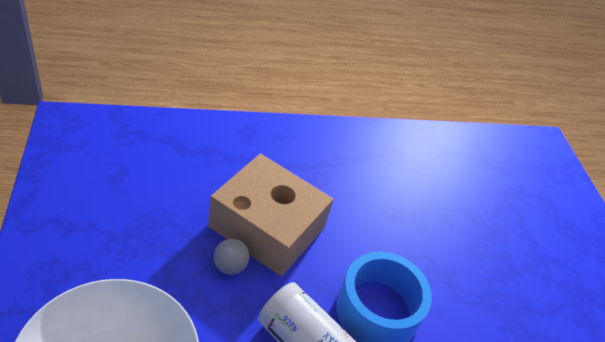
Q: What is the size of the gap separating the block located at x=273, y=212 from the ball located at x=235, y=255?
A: ~0.8cm.
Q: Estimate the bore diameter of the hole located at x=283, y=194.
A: ~3.0cm.
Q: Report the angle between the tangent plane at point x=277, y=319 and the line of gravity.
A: ~37°.
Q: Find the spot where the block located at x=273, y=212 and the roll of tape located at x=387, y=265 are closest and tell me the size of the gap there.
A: ~6.3cm.
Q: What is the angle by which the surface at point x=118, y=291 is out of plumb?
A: ~16°.
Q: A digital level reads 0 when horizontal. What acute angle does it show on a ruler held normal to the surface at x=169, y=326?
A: ~43°.
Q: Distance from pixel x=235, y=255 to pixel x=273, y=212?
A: ~6.5cm.
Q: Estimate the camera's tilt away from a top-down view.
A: ~44°.
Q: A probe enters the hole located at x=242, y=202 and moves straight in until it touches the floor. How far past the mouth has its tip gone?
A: ~0.9cm.
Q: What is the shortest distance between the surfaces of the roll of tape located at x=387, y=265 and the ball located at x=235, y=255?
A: ~10.8cm.
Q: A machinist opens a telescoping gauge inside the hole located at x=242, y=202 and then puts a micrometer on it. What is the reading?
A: ~2.1cm.
